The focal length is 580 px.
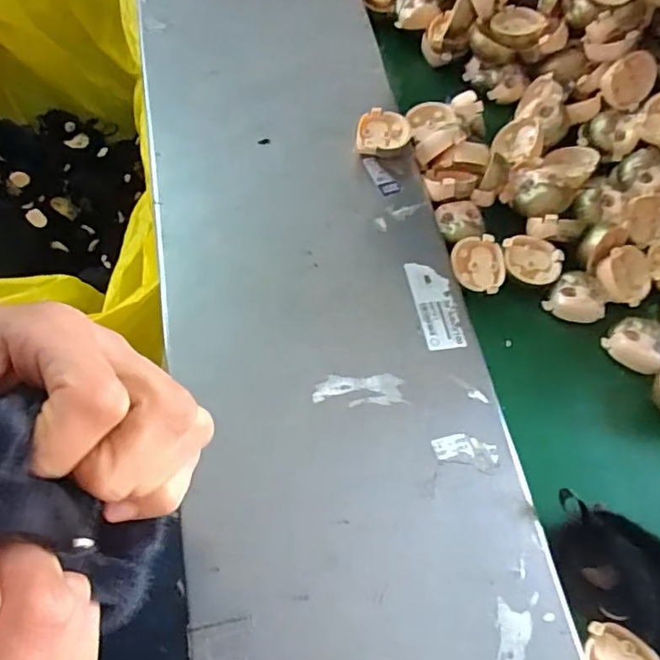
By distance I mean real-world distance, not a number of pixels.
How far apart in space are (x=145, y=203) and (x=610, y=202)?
1.596ft

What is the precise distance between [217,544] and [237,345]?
0.144 meters

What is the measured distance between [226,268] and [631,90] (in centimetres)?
42.4

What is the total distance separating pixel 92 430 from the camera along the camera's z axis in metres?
0.165

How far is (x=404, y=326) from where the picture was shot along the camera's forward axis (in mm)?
461

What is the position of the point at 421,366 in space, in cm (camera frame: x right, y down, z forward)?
(6.8, 2.8, 44.7)

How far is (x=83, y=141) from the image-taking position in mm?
869

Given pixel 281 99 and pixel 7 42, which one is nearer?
pixel 281 99

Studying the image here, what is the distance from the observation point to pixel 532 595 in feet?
1.256

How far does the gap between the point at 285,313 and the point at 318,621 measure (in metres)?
0.218

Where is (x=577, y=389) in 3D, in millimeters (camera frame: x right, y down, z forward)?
(203, 49, 497)

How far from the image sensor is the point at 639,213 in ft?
1.797

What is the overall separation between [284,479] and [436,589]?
0.393ft

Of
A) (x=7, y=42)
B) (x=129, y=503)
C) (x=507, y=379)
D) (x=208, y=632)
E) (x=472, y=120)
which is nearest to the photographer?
(x=129, y=503)

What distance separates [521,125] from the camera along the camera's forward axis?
574 mm

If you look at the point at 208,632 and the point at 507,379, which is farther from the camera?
the point at 507,379

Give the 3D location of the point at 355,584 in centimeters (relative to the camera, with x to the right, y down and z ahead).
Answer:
(1.5, 16.3, 37.0)

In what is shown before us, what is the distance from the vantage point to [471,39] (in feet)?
1.974

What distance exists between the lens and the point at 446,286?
48.2 cm

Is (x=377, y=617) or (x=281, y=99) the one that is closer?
(x=377, y=617)

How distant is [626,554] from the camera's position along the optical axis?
39.4 cm

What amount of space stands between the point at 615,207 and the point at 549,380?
173 mm

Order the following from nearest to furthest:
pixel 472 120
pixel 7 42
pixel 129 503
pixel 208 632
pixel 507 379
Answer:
pixel 129 503 < pixel 208 632 < pixel 507 379 < pixel 472 120 < pixel 7 42
